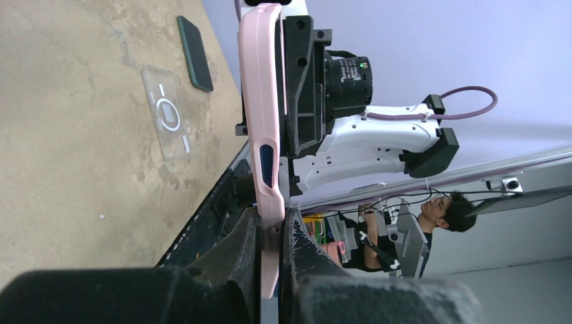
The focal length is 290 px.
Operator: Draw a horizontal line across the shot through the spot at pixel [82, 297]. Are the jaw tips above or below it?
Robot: Above.
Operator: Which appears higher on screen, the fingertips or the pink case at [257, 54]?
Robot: The pink case at [257, 54].
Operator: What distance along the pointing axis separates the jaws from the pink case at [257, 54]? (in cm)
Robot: 1.6 cm.
